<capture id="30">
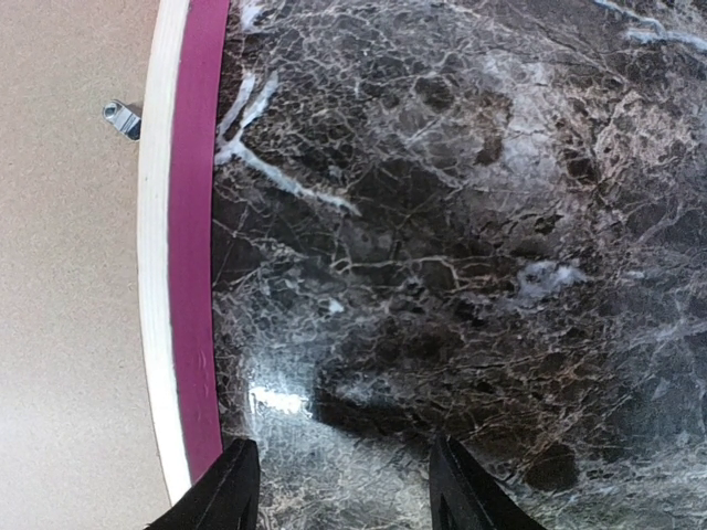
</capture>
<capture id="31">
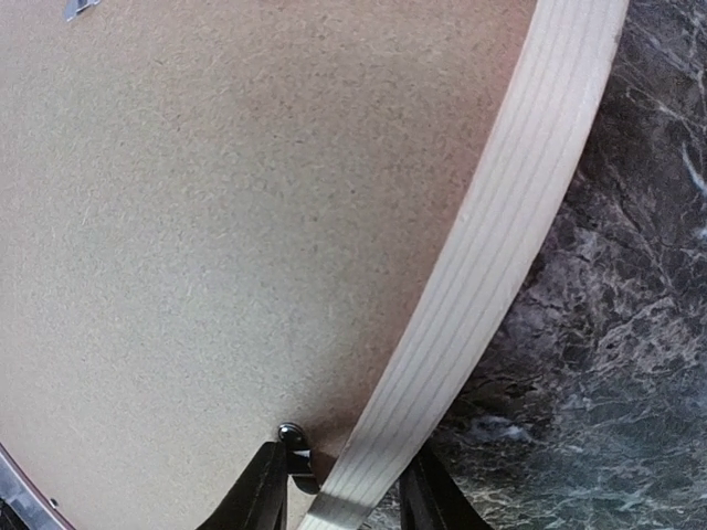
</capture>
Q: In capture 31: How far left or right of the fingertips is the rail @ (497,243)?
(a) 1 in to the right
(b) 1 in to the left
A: a
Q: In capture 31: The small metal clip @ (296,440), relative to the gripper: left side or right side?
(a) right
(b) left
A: b
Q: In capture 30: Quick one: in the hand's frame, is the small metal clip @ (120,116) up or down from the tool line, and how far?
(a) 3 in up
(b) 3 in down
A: a
